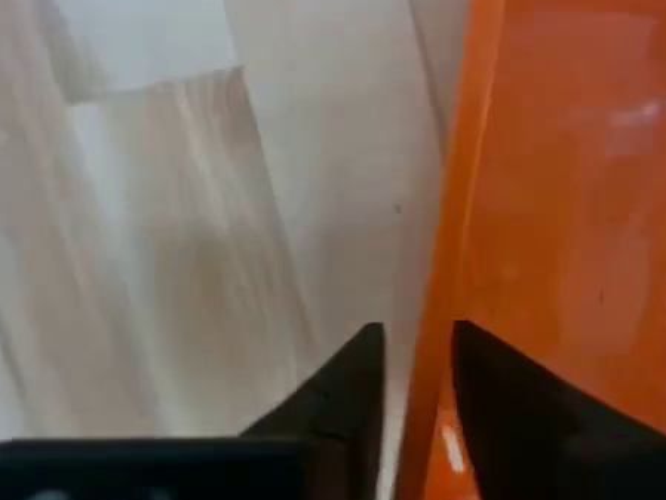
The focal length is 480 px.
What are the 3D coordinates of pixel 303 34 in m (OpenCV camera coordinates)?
(-0.008, -0.057, 0.129)

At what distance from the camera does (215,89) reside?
13.1cm

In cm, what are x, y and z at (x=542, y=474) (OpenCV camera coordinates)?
(2.7, 2.9, 5.9)

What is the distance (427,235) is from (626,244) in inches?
2.18

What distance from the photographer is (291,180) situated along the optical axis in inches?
5.26

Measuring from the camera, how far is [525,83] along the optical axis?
0.119 metres

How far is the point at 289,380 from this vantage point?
0.462 ft

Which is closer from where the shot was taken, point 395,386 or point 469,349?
point 469,349

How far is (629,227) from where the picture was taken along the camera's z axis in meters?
0.126

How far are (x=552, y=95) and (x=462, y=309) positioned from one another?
0.060 metres

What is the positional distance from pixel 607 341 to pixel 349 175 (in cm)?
8.7

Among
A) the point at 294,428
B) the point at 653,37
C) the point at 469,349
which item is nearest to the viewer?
the point at 294,428

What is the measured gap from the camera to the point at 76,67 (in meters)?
0.132

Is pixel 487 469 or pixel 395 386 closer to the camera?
pixel 487 469

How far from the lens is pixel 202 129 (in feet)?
0.435

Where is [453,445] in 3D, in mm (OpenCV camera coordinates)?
(32, 52, 124)

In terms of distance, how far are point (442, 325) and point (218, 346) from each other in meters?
0.070

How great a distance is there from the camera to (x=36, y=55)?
0.132 m

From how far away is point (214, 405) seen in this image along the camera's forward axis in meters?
0.142

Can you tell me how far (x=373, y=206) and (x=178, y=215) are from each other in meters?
0.053

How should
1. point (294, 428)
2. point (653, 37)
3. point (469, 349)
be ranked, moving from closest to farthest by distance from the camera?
point (294, 428), point (469, 349), point (653, 37)

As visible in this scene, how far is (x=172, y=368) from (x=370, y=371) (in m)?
0.083
